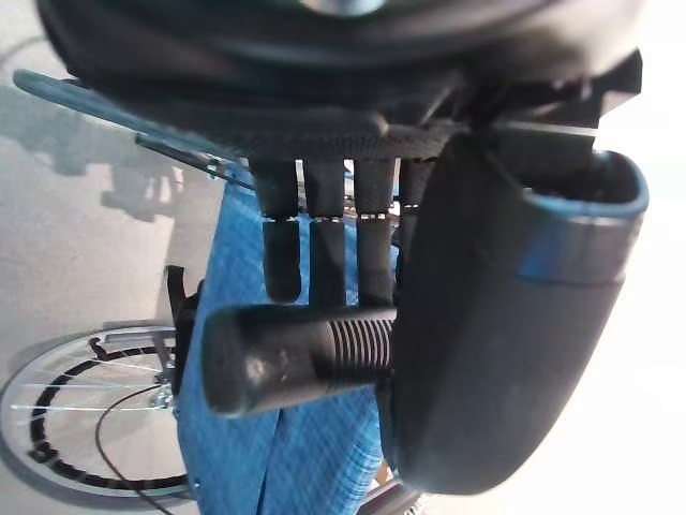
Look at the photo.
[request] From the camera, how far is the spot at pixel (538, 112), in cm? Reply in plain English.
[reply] Looking through the camera, the spot at pixel (538, 112) is about 5.0 cm away.
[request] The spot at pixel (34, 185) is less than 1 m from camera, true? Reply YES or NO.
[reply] YES
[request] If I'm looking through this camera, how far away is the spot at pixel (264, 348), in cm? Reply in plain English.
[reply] The spot at pixel (264, 348) is at a depth of 9.0 cm.
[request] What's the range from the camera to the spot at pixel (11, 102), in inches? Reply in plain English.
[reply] The range from the camera to the spot at pixel (11, 102) is 21.0 in.
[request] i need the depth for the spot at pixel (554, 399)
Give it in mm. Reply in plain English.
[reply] The camera sees the spot at pixel (554, 399) at a depth of 60 mm.
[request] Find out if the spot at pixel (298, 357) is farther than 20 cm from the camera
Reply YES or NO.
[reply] NO
